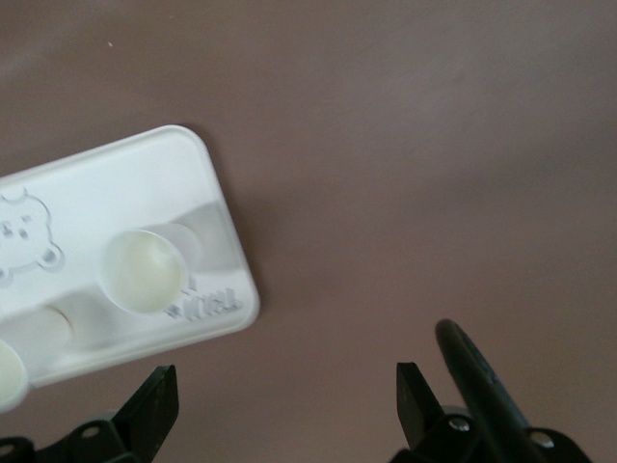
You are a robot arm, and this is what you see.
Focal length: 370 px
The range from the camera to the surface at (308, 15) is 35 centimetres.
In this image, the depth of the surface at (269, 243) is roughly 39 centimetres.
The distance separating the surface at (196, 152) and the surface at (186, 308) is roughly 17 centimetres.
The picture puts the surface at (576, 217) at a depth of 38 centimetres.
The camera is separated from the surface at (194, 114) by 37 centimetres.
